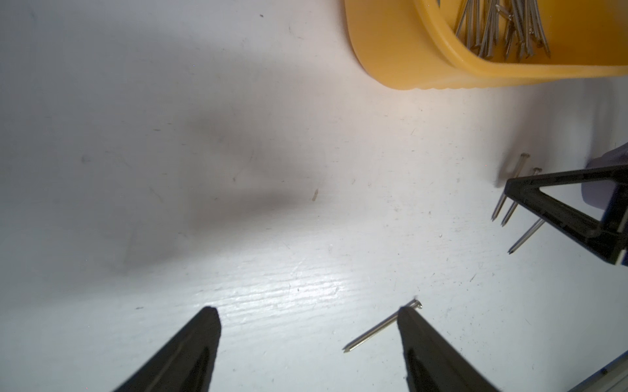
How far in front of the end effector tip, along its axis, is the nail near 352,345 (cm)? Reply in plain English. 3.8 cm more.
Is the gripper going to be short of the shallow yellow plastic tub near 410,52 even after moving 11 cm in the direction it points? Nope.
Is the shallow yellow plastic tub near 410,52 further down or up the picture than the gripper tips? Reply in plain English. The shallow yellow plastic tub near 410,52 is further up in the picture.
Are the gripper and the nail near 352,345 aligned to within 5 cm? Nope.
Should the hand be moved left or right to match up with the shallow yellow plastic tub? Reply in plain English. Right, no doubt.
